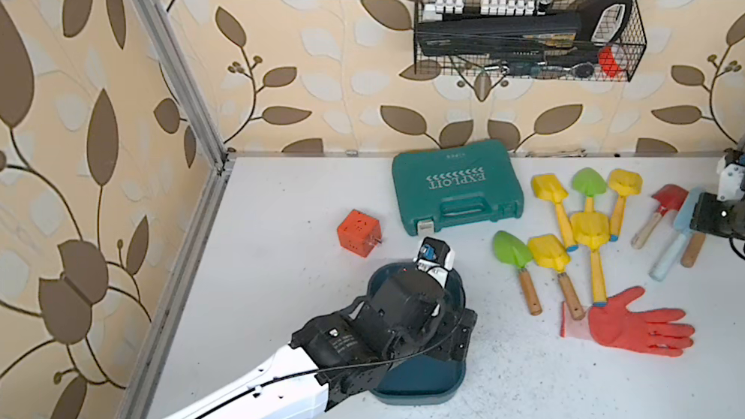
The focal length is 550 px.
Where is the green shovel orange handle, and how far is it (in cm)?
(587, 182), 117.2 cm
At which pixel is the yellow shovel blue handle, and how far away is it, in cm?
(545, 187), 115.1 cm
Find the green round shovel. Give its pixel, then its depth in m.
(507, 247), 1.059 m
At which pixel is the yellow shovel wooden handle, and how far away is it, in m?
(625, 184), 1.155 m
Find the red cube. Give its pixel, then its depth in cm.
(358, 232), 103.5 cm
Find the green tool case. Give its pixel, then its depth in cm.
(464, 182), 111.4 cm
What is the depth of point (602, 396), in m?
0.895
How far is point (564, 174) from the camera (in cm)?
120.5
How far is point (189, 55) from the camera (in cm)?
107.4
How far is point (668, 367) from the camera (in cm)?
92.3
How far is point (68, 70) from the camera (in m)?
0.803
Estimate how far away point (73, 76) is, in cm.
81.0
